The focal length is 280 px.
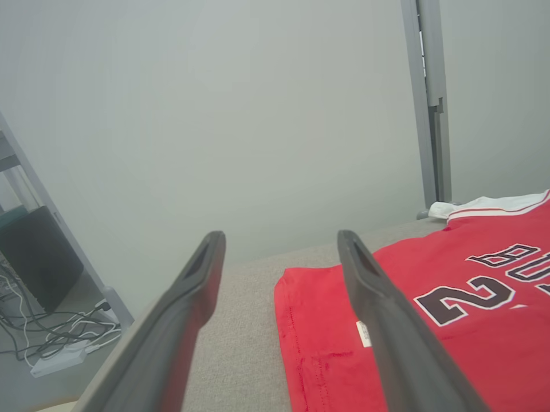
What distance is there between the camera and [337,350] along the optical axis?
25.6 cm

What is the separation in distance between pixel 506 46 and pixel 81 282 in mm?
1839

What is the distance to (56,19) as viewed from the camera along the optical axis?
0.56 metres

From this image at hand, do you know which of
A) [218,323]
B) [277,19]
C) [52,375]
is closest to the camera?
[218,323]

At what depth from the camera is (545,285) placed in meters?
0.24

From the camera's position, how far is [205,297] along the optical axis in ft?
0.27

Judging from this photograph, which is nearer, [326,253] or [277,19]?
[326,253]

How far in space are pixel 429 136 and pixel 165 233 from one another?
0.70 m

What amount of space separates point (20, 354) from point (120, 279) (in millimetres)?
677

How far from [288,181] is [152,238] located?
400mm

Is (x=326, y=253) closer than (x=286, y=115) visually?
Yes

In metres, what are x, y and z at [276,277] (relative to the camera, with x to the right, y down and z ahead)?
(0.002, 0.102, 0.406)

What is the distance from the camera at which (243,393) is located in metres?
0.25

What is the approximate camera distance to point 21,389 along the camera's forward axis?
94.7 cm

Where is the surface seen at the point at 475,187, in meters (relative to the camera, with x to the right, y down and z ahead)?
(0.496, -0.044, 0.674)

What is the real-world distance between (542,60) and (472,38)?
165 millimetres

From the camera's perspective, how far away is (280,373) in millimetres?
256

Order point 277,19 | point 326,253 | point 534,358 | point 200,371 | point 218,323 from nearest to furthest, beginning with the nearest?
point 534,358 → point 200,371 → point 218,323 → point 326,253 → point 277,19

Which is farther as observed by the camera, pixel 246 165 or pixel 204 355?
pixel 246 165

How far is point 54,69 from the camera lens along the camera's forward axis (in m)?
0.60

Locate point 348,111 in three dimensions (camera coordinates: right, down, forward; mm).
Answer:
(164, -210, 620)

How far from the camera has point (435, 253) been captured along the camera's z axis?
1.093ft

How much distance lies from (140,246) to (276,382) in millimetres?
652
